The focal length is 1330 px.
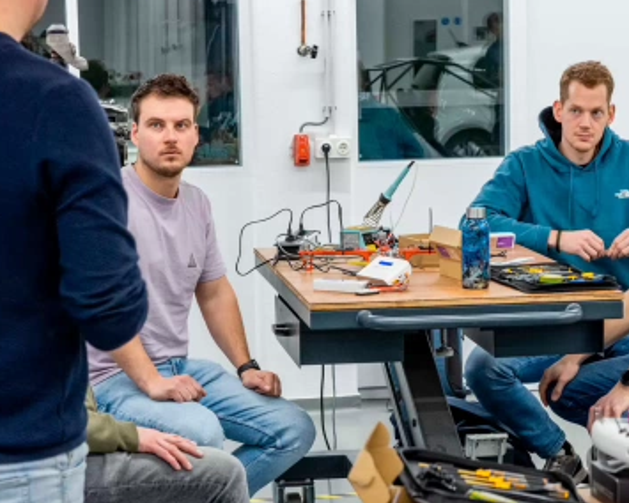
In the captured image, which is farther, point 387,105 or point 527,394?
point 387,105

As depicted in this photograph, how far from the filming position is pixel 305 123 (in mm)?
5569

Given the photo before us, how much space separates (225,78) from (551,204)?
2198mm

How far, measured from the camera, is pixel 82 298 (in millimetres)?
1616

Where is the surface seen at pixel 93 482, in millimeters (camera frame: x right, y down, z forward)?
(-427, 446, 2565)

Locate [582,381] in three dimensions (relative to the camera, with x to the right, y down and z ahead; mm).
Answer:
(706, 344, 3531)

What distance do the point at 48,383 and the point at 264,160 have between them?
391 centimetres

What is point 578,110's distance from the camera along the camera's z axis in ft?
12.8

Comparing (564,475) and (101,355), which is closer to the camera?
(564,475)

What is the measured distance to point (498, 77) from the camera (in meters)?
5.87

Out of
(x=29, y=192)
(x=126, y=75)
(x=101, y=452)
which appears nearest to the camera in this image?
(x=29, y=192)

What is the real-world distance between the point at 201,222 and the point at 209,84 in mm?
2401

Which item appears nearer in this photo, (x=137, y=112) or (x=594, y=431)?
(x=594, y=431)

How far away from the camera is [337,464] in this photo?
12.2 ft

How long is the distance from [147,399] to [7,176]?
5.14 feet

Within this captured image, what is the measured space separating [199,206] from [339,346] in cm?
65

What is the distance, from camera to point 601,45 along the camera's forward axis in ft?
19.1

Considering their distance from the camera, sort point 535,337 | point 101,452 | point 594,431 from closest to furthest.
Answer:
point 594,431
point 101,452
point 535,337

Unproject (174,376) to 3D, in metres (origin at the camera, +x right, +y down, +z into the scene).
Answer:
(-0.34, 0.30, 3.23)

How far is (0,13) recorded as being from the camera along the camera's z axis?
5.39 ft

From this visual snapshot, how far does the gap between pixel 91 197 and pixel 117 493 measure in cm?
112

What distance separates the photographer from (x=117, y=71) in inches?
226

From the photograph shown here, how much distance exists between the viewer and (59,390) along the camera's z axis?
5.55ft
